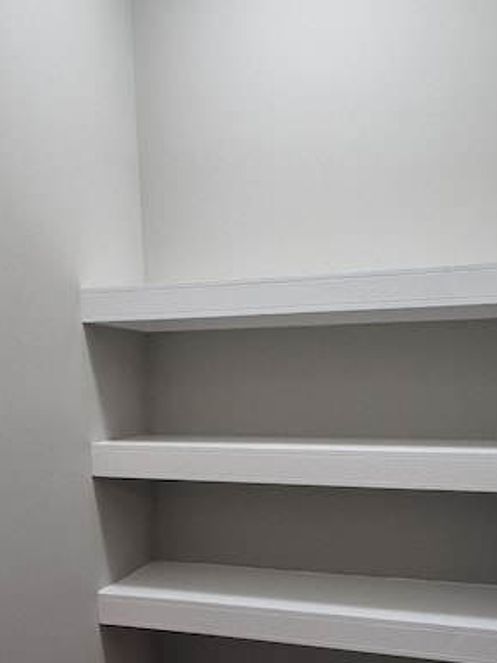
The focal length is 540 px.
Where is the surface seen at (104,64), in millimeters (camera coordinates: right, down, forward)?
(-327, -605, 1597)

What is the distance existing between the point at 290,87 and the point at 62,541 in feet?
4.09

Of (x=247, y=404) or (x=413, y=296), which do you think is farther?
(x=247, y=404)

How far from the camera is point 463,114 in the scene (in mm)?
1389

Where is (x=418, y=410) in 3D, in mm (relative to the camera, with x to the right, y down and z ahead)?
(439, 212, 1323)

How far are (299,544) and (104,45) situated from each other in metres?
1.35

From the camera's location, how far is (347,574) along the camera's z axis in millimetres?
1325

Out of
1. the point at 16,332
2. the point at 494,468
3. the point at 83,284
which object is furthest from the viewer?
the point at 83,284

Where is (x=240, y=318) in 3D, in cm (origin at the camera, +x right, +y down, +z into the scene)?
(-1, -1, 128)

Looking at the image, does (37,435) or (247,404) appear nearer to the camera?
(37,435)

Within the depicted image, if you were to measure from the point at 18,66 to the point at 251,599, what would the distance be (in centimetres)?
122

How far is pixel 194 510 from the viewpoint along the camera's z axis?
5.01 feet

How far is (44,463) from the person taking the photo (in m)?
1.20

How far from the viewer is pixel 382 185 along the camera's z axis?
1450mm

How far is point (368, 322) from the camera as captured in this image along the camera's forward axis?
1.30 meters

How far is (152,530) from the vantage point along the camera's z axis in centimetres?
156

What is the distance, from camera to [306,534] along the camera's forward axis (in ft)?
4.56

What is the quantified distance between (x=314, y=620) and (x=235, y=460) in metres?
0.41

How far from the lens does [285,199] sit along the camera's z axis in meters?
1.54

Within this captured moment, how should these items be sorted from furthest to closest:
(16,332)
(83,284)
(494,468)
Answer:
(83,284)
(16,332)
(494,468)

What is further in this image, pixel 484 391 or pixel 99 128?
pixel 99 128

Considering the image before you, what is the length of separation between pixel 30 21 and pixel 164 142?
0.40 meters

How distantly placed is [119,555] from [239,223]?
946 mm
